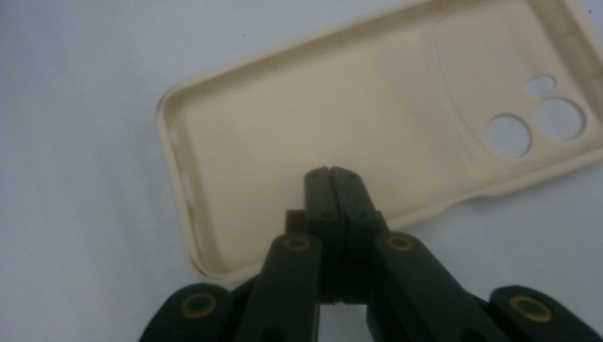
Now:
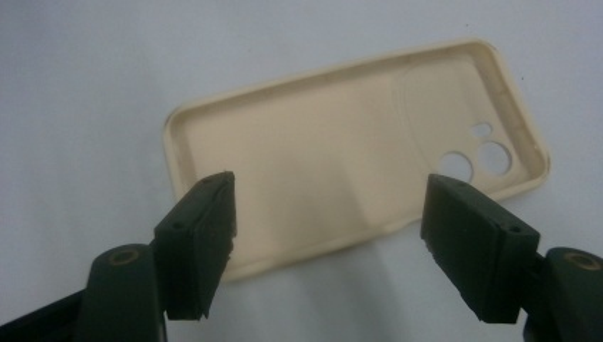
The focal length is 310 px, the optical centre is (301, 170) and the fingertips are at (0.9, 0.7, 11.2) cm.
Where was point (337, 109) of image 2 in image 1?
[354, 76]
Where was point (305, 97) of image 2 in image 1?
[314, 66]
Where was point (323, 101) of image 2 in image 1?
[337, 69]
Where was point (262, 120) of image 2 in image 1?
[267, 96]
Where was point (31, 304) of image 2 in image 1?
out of view
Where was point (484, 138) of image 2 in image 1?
[545, 95]
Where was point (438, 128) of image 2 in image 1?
[481, 88]
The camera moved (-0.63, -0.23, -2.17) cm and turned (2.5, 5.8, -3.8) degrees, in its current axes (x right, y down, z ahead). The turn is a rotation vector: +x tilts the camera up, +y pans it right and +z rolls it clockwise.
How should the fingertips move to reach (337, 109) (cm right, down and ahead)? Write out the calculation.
Same point in image 1: (354, 76)
Lens distortion: small
With the camera's turn undone = (354, 76) rotated by (-2.5, -5.8, 3.8) degrees = (327, 94)
Parallax in y = 94 - 109 = -15 px
Pixels from centre = 94 - 170 = -76 px
Depth = (focal length · move down - pixels from centre · move ahead) / parallax = (310 · (-0.23) - (-76) · (-2.17)) / (-15) = (-71.3 - 164.92) / (-15) = -236.22 / (-15) = 15.7 cm
Right of the camera = (x - centre x) · depth / focal length = (337 - 301) · 15.7 / 310 = 1.8 cm
Down from the camera = (y - centre y) · depth / focal length = (109 - 170) · 15.7 / 310 = -3.1 cm
From the fingertips = (right, down, depth) - fingertips = (1.8, -3.1, 15.7) - (0.9, 0.7, 11.2) = (0.9, -3.8, 4.5) cm
Between the fingers? no
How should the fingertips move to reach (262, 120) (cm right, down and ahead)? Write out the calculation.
Same point in image 1: (267, 96)
Lens distortion: small
With the camera's turn undone = (267, 96) rotated by (-2.5, -5.8, 3.8) degrees = (240, 106)
Parallax in x = 240 - 262 = -22 px
Pixels from centre = 240 - 301 = -61 px
Depth = (focal length · move right - pixels from centre · move ahead) / parallax = (310 · (-0.63) - (-61) · (-2.17)) / (-22) = (-195.3 - 132.37) / (-22) = -327.67 / (-22) = 14.9 cm
Right of the camera = (x - centre x) · depth / focal length = (262 - 301) · 14.9 / 310 = -1.9 cm
Down from the camera = (y - centre y) · depth / focal length = (120 - 170) · 14.9 / 310 = -2.4 cm
From the fingertips = (right, down, depth) - fingertips = (-1.9, -2.4, 14.9) - (0.9, 0.7, 11.2) = (-2.8, -3.1, 3.7) cm
Between the fingers? no
